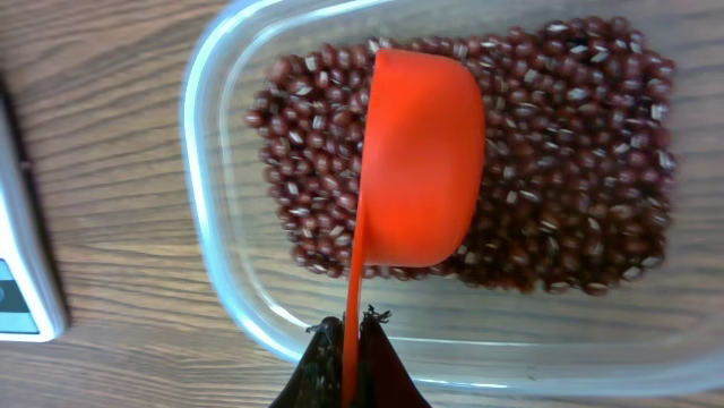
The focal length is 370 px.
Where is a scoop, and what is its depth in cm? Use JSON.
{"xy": [425, 122], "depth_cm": 9.8}
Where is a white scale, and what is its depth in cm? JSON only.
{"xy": [34, 321], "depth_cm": 23.4}
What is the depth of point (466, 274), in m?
0.139
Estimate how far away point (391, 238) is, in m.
0.099
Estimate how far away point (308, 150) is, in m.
0.141
